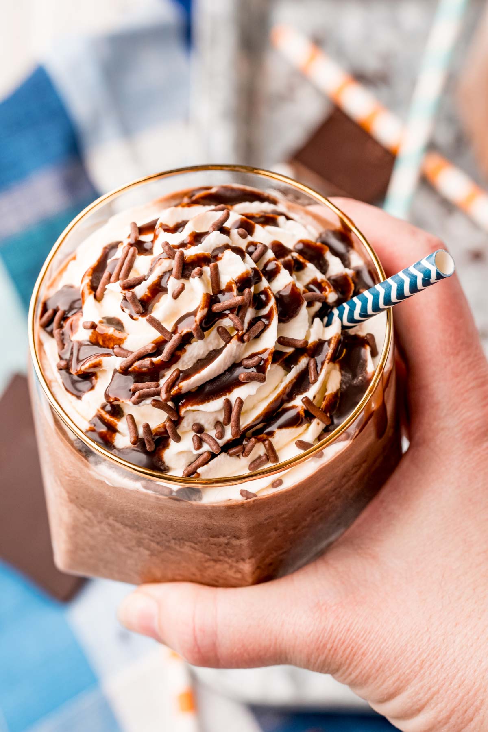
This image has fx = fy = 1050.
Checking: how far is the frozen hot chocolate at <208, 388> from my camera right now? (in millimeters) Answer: 250 millimeters
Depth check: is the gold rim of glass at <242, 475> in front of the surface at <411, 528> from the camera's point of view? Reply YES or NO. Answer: YES
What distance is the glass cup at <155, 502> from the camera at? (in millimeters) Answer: 253 millimeters
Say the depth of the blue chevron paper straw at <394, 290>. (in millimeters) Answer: 244 millimeters
